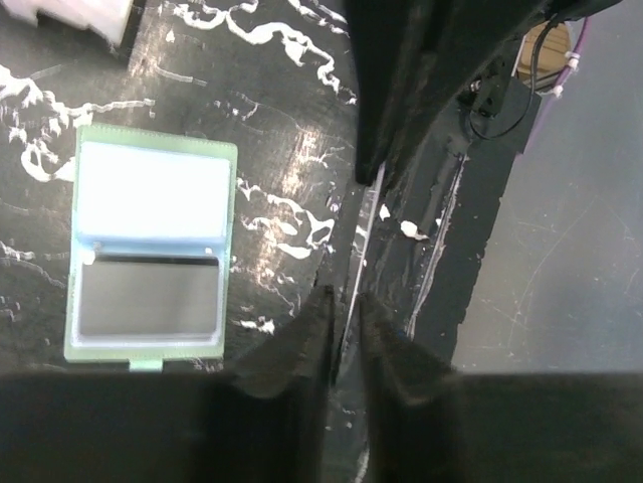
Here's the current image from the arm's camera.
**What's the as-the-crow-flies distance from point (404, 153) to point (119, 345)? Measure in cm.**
26.5 centimetres.

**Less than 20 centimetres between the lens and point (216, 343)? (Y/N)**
N.

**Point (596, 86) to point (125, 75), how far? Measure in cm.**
46.1 centimetres.

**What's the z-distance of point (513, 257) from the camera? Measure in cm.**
42.3 centimetres.

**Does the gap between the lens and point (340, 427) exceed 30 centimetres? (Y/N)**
Y.

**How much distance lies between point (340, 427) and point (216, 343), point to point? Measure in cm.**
13.6 centimetres.

